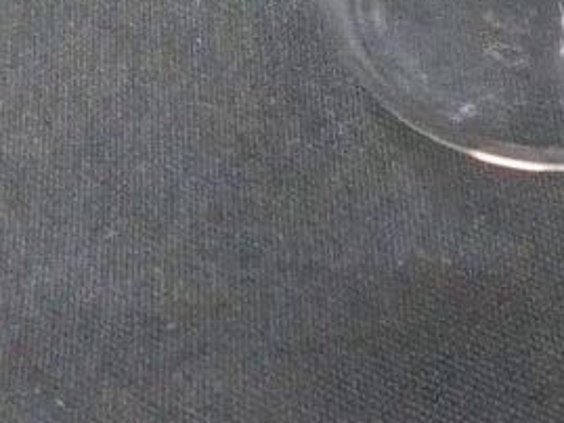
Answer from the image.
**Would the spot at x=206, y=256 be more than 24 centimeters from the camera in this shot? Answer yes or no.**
no

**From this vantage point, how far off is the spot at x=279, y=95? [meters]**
I'd say 0.163 meters.

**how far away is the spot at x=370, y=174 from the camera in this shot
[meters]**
It's 0.155 meters away.

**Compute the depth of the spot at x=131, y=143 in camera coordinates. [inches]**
6.4 inches.

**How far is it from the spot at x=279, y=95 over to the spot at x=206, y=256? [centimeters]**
Roughly 2.4 centimeters.

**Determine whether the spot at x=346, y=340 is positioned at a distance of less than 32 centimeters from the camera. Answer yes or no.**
yes

